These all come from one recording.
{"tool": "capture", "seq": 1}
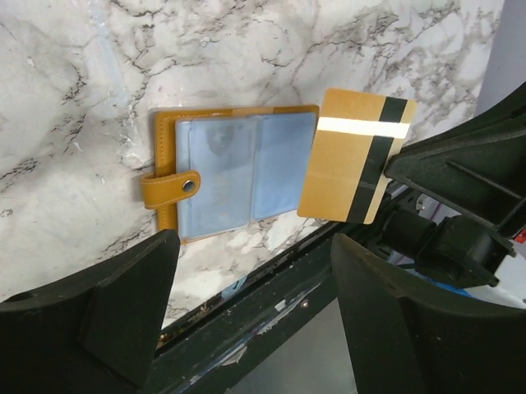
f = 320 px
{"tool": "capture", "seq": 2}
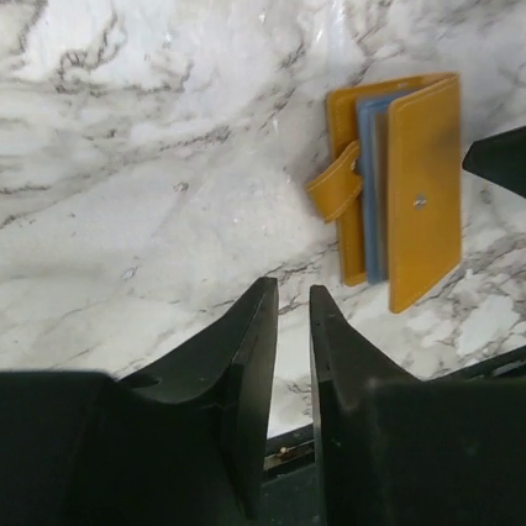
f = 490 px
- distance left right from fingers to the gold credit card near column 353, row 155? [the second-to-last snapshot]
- Just about 5.7cm to the right.
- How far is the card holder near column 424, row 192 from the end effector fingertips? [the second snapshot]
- Estimated at 11.2cm.
